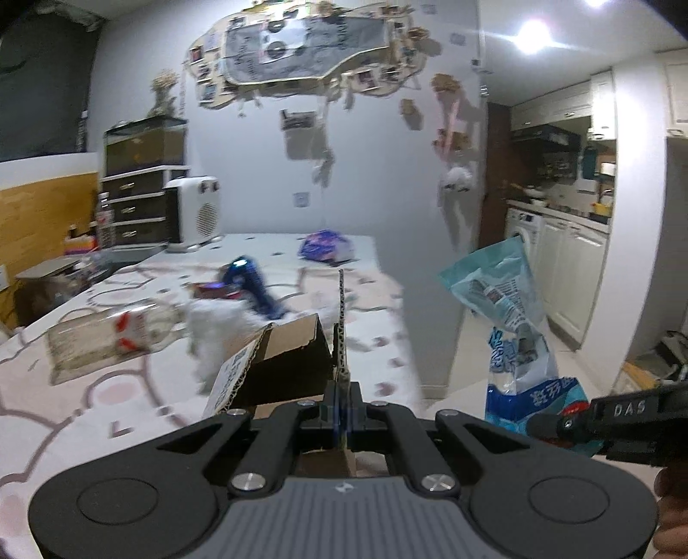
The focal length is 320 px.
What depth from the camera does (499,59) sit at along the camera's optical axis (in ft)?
5.236

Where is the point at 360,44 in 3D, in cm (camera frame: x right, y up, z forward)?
(6.6, 99.5, 87.1)

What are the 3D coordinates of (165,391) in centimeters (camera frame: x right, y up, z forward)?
(-19.5, -8.3, 30.8)

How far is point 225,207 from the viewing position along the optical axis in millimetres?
1170

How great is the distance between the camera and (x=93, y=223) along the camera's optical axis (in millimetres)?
958

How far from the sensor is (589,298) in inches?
64.44

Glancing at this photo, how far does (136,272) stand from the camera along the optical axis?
0.697 metres

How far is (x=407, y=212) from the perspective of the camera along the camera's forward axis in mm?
1144

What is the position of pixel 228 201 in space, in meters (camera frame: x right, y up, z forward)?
(-0.452, 0.448, 1.160)

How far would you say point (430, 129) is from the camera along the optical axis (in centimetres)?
100.6

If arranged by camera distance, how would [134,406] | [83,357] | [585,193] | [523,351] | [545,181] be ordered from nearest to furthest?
1. [523,351]
2. [134,406]
3. [83,357]
4. [585,193]
5. [545,181]

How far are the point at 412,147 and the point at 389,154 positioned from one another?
0.090m

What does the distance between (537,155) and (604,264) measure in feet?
6.334

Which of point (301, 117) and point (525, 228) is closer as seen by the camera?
point (301, 117)

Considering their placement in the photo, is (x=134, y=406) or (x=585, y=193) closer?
(x=134, y=406)

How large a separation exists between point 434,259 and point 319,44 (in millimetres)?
959

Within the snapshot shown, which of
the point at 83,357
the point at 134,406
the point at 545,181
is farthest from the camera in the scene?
the point at 545,181

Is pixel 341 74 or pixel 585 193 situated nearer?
pixel 341 74

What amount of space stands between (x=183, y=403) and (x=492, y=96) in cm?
353.3

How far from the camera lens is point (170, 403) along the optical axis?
0.290 meters

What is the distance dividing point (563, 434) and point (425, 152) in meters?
1.131

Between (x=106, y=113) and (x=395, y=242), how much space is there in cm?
148.6

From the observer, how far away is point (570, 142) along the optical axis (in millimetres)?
2033
